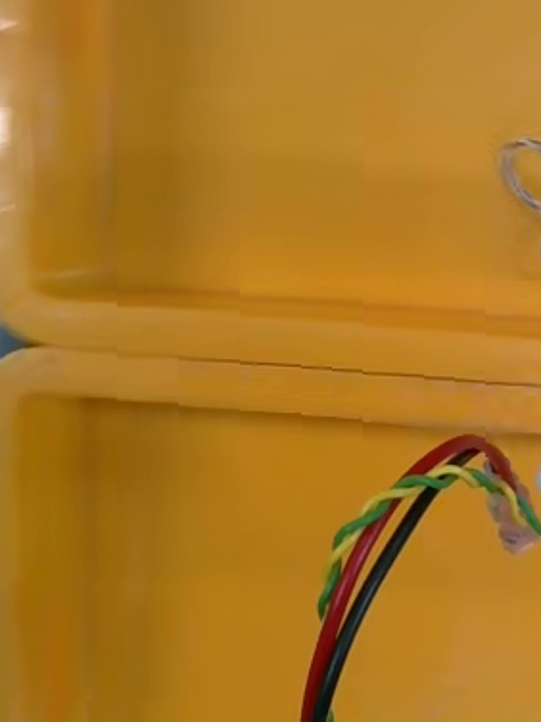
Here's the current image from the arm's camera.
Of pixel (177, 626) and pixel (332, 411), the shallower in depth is pixel (332, 411).
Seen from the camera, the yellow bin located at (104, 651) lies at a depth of 12.9 inches.
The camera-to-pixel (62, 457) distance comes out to 11.3 inches.
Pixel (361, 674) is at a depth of 12.5 inches.
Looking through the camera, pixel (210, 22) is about 11.8 inches away.
